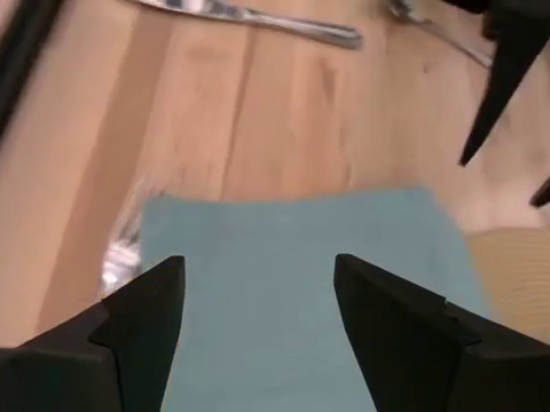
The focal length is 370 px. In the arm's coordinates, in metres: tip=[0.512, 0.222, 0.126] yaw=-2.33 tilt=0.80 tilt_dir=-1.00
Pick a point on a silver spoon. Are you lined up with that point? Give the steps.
Silver spoon: at (433, 29)
Where the gripper would land, going straight down: (199, 325)
Gap right in the image ≈ 0.225 m
Gap up in the image ≈ 0.287 m
Image right, in the arm's axes = (cos(yaw), sin(yaw)) = (cos(-2.33), sin(-2.33)) = (-0.688, -0.725)
Image up, in the arm's axes = (-sin(yaw), cos(yaw)) = (0.725, -0.688)
Move = gap right * image right + gap up * image up = 0.225 * (-0.688, -0.725) + 0.287 * (0.725, -0.688) = (0.053, -0.361) m
New position = tip + move = (0.512, 0.222) + (0.053, -0.361) = (0.565, -0.139) m
Length of the move = sqrt(0.053^2 + (-0.361)^2) = 0.365 m
Lined up (within 0.02 m)? 0.365 >= 0.02, so no
